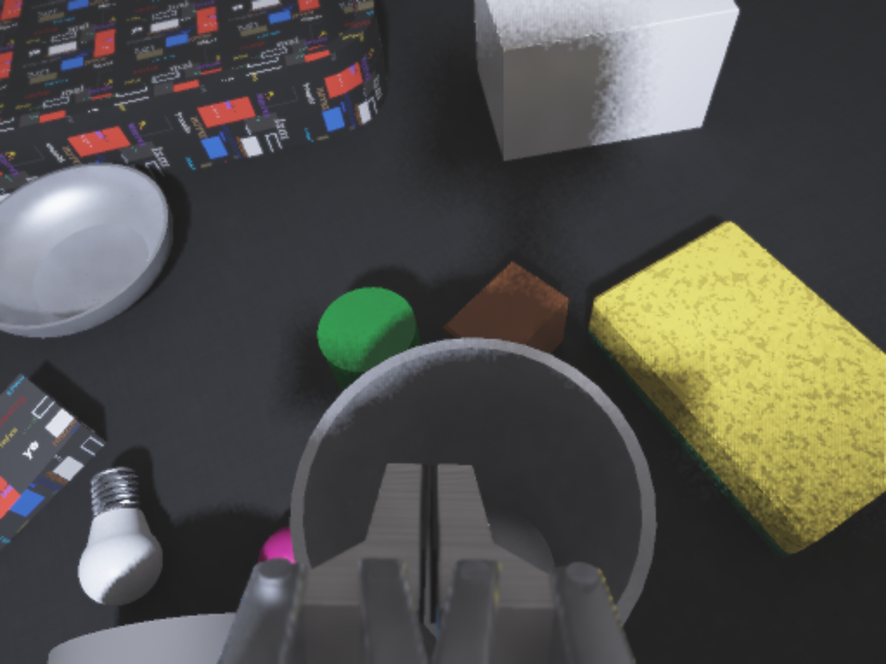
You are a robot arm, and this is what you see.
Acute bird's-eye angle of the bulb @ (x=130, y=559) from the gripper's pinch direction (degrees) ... 70°
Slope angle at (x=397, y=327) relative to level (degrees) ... 0°
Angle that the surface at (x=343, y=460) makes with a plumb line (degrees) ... 7°
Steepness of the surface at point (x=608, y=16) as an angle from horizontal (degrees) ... 0°
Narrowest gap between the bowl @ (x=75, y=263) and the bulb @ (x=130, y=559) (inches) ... 2.8 inches
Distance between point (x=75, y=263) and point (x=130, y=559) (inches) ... 6.6 inches
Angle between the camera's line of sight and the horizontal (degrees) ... 59°
